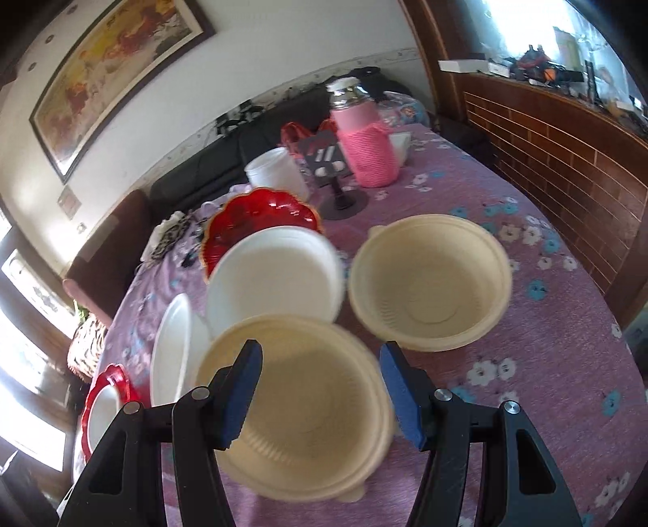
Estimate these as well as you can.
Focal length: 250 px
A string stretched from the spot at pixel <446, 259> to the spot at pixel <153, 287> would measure 594 mm.
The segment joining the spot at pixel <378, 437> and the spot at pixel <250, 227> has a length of 288 mm.
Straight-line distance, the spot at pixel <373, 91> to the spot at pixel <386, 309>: 1375 mm.
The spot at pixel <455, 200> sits 286 mm from the camera.
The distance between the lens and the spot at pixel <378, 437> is 133 mm.
